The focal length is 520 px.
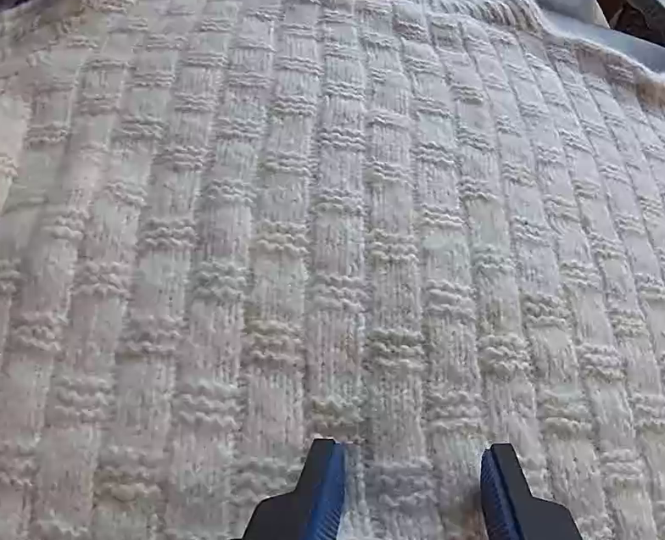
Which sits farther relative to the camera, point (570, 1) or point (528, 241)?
point (570, 1)

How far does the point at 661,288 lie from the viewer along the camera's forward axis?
176mm

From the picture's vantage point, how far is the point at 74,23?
0.220 meters

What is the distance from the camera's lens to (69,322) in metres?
0.132

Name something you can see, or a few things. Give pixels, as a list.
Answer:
- cream cable-knit sweater (326, 232)

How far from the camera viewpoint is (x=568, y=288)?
167 millimetres

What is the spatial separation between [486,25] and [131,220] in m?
0.243

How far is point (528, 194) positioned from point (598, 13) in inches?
26.32

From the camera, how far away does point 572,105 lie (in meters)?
0.255

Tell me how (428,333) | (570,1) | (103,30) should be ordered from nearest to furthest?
(428,333) < (103,30) < (570,1)

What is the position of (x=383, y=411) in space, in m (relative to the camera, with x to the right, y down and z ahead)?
(0.013, 0.037, 0.132)

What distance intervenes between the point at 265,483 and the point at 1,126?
0.171m

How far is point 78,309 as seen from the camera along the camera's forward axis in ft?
0.441

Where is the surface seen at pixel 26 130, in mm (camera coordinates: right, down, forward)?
(-121, -56, 174)

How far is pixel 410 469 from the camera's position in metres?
0.123

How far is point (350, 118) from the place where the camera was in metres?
0.205

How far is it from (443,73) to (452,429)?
0.596 ft

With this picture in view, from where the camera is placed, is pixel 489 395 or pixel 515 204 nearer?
pixel 489 395
